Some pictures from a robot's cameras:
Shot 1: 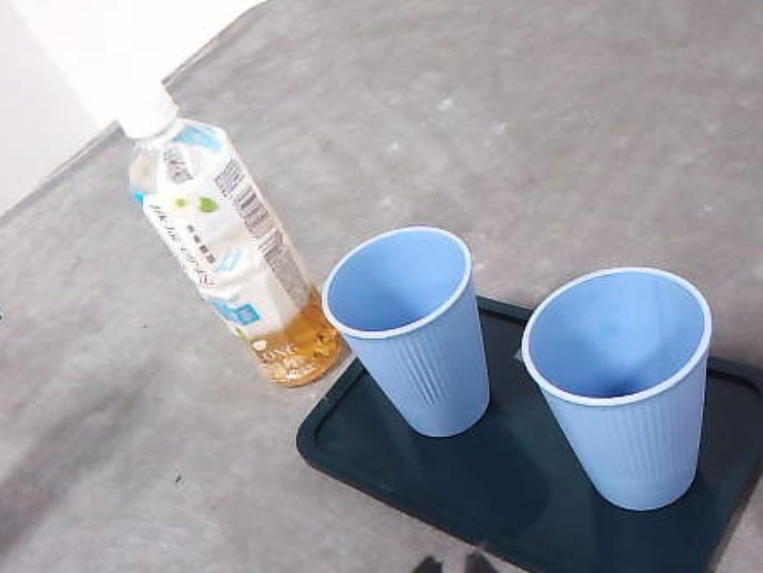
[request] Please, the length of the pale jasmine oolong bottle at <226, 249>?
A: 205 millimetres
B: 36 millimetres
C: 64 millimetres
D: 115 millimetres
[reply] A: 205 millimetres
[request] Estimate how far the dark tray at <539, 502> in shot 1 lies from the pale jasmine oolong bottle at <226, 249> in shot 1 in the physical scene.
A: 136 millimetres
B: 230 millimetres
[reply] B: 230 millimetres
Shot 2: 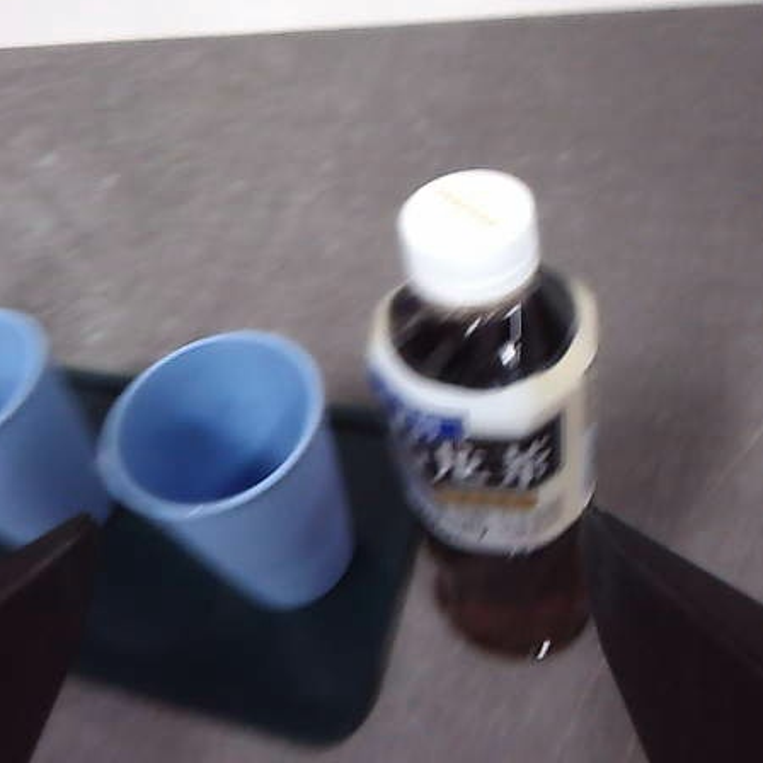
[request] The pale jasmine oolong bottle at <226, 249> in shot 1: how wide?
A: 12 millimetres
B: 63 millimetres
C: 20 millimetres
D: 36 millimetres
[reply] B: 63 millimetres
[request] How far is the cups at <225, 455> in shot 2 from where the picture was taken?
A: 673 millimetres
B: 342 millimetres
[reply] B: 342 millimetres
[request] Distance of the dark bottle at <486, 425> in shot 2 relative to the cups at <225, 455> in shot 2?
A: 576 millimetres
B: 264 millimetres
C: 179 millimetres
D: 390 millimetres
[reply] C: 179 millimetres
